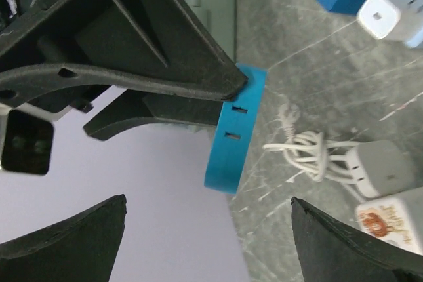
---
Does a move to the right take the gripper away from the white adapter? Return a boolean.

False

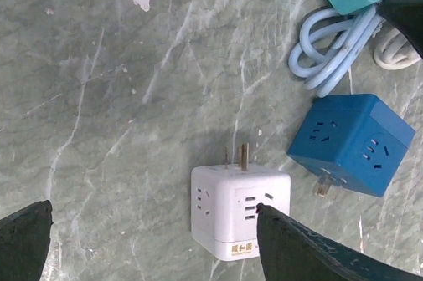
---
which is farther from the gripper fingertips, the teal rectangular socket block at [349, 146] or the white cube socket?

teal rectangular socket block

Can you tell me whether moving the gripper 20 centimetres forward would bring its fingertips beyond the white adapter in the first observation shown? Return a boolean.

True

